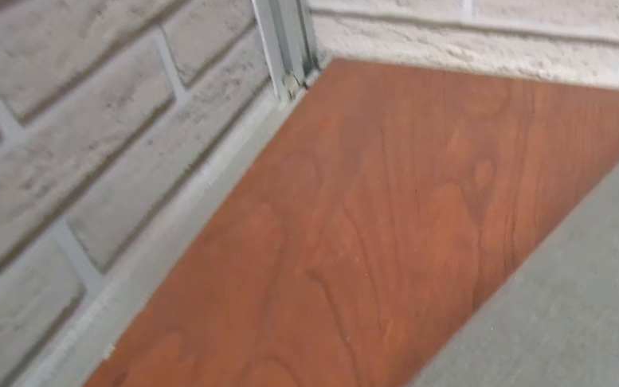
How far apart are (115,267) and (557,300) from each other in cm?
27.7

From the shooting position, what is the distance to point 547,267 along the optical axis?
0.688ft

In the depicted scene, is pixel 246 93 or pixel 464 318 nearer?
pixel 464 318

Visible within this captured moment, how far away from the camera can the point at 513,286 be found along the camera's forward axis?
0.208 m

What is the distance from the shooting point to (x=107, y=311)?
1.199 feet

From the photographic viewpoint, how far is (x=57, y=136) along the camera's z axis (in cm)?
33.6

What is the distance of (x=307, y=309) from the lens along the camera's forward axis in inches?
10.93

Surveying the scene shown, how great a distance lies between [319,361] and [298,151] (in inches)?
6.52

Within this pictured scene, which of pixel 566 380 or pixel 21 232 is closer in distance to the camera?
pixel 566 380

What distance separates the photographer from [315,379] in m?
0.245

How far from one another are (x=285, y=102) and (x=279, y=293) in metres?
0.235

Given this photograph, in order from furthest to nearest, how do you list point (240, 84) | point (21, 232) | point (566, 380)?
1. point (240, 84)
2. point (21, 232)
3. point (566, 380)

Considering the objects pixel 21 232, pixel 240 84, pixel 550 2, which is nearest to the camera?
pixel 21 232

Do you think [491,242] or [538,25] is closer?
[491,242]

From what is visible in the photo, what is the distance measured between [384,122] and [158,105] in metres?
0.144

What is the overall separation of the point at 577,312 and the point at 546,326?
1.4cm

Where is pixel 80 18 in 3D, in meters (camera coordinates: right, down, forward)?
(-0.111, -0.083, 0.342)

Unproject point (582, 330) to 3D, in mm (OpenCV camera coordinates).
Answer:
(102, 48, 181)

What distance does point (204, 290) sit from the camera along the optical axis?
0.996ft

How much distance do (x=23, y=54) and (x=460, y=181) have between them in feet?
0.745

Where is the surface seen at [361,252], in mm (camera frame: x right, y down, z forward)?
(30, 31, 298)

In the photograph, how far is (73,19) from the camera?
0.338 m

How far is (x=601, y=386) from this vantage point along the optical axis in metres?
0.163
